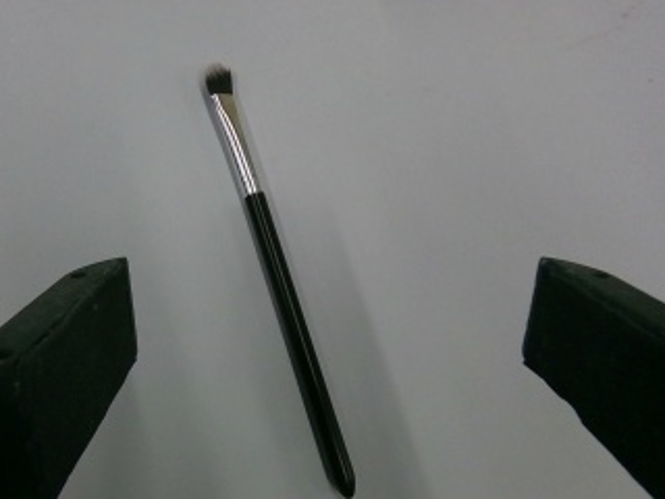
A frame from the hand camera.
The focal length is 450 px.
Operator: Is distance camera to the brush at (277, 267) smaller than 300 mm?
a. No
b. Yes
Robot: b.
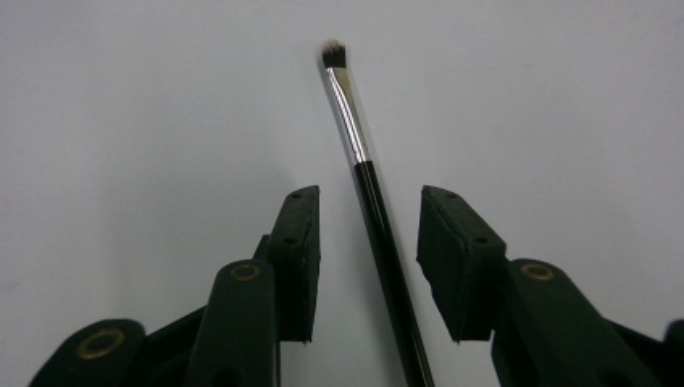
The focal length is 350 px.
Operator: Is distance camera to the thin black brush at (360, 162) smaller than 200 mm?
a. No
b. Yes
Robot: b.
